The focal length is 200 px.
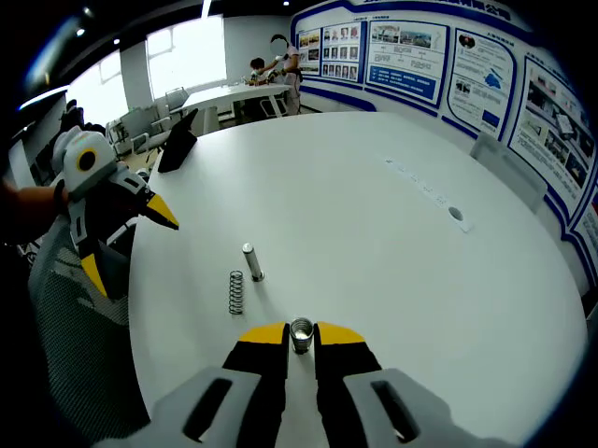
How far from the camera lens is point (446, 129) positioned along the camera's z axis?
1.441m

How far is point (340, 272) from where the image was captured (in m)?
0.236

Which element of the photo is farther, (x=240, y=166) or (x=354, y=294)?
(x=240, y=166)

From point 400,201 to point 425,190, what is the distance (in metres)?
0.096

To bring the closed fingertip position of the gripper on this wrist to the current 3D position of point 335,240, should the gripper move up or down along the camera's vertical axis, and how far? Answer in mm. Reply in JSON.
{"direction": "up", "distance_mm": 47}

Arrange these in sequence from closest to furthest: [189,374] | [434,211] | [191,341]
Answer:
[189,374], [191,341], [434,211]

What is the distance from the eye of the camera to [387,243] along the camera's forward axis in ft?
0.876

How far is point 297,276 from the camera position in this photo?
23.1 cm

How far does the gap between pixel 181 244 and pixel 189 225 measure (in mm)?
39

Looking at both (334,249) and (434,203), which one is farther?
(434,203)

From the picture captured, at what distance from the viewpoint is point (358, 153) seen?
18.26 inches

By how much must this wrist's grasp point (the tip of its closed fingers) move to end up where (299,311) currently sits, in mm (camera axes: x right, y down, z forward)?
(-7, 27, 76)

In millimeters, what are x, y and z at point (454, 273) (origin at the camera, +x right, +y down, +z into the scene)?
(228, 66, 226)

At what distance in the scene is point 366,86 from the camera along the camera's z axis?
208.6 centimetres

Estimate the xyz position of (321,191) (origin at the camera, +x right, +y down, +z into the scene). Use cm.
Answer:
(3.5, -6.8, 34.7)

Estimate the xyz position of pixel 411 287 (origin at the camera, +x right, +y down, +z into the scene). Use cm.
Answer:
(14.0, 7.3, 21.8)

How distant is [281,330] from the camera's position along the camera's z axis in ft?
0.287

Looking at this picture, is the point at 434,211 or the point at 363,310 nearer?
the point at 363,310

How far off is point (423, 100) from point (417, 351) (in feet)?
7.763

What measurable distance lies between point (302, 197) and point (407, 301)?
0.762ft

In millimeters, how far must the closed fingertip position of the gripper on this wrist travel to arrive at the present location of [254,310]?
98

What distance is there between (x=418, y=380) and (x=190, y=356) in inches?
9.74

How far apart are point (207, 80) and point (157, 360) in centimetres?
442.9

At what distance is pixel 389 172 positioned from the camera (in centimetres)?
40.9

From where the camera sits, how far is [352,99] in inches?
95.64

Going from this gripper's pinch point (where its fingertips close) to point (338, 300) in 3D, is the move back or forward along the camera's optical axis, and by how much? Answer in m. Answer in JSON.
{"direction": "forward", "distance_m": 0.085}

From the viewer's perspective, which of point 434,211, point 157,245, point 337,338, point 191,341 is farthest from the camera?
point 434,211
